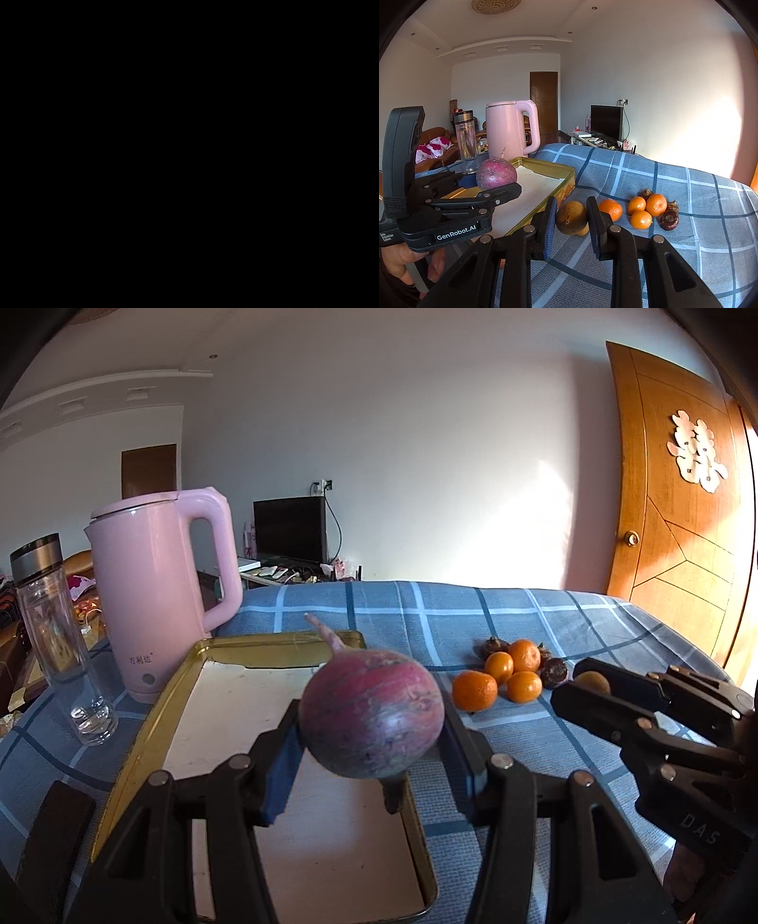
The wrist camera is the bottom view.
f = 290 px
nearest to cam (the blue checked cloth at [521, 611]|the pink kettle at [161, 592]): the pink kettle
point [362, 537] minus the purple radish at [371, 716] depth: 164cm
Euclidean distance the purple radish at [371, 716] to the pink kettle at [161, 592]: 28cm
point [493, 652] z-depth: 35cm
point [551, 481] depth value: 98cm
